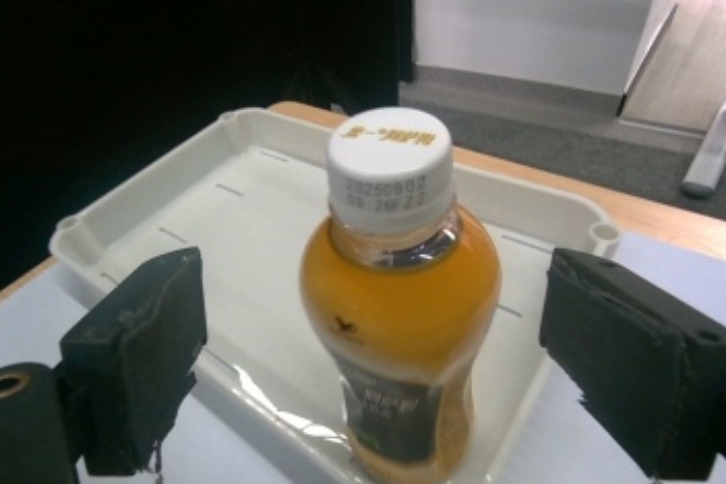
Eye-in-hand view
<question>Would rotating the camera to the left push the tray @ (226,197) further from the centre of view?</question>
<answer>No.</answer>
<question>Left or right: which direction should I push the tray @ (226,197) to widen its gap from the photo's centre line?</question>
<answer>Left.</answer>
